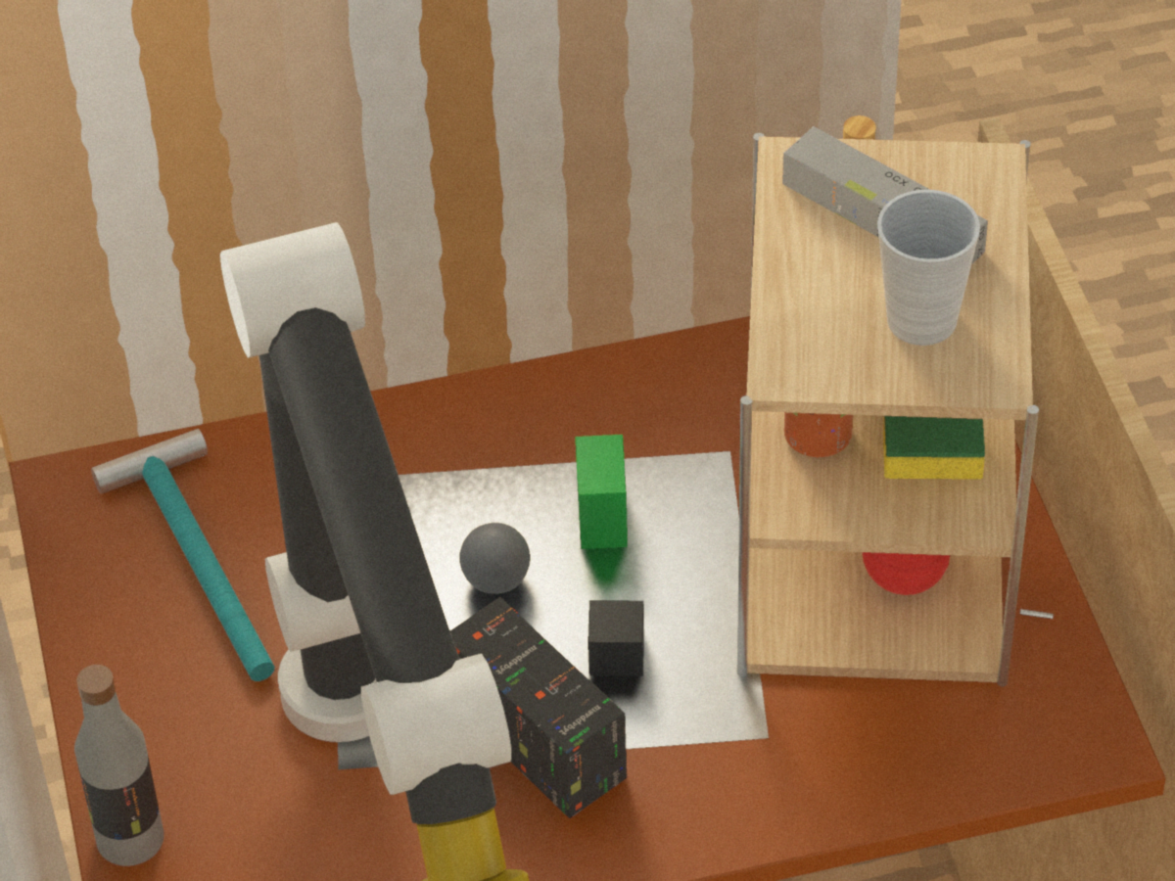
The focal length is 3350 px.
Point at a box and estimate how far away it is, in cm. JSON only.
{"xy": [601, 491], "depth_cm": 311.1}
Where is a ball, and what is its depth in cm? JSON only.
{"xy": [494, 558], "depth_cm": 308.9}
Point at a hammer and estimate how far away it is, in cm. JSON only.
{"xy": [189, 536], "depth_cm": 315.9}
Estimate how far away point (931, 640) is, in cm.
307.0
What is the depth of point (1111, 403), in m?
3.01
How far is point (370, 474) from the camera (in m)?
2.58
